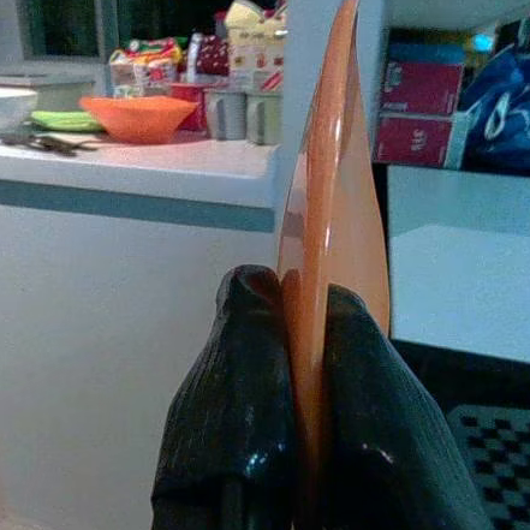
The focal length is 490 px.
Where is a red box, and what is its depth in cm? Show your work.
Pixel: (417, 87)
Opposite edges: (420, 113), (423, 61)
Size in pixels = √((423 − 420)² + (113 − 61)²) = 52 px
Physical size ≈ 10.0 cm
Distance = focal length × physical size ÷ size in pixels = 490 × 10.0 ÷ 52 = 94.2 cm
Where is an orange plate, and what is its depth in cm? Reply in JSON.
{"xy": [134, 120], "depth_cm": 73.6}
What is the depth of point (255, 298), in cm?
7.7
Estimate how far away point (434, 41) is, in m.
1.070
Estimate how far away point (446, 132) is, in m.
1.005
